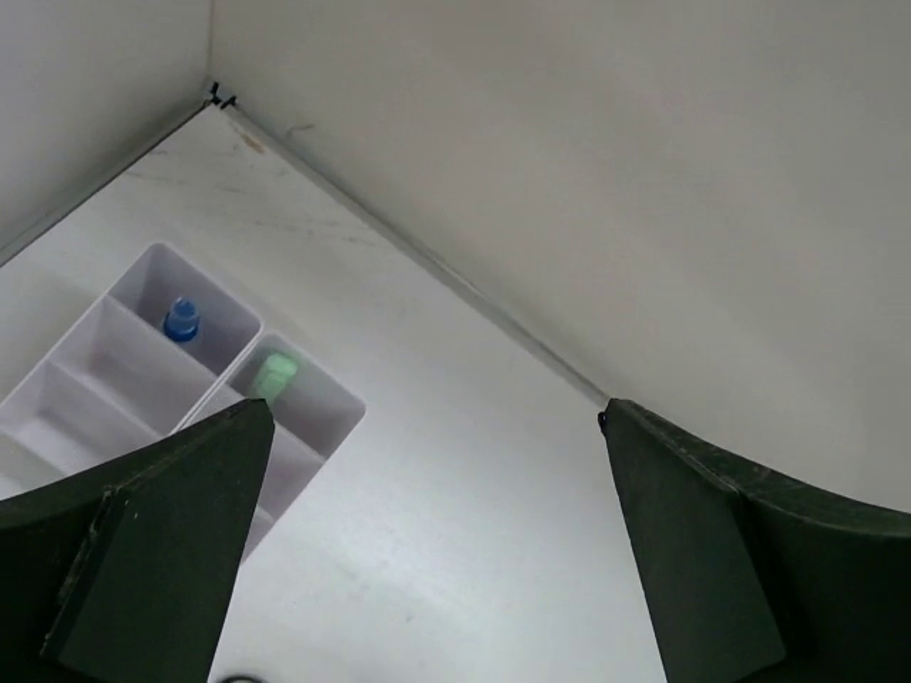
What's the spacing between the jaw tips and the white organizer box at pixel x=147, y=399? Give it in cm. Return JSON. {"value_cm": 40.6}
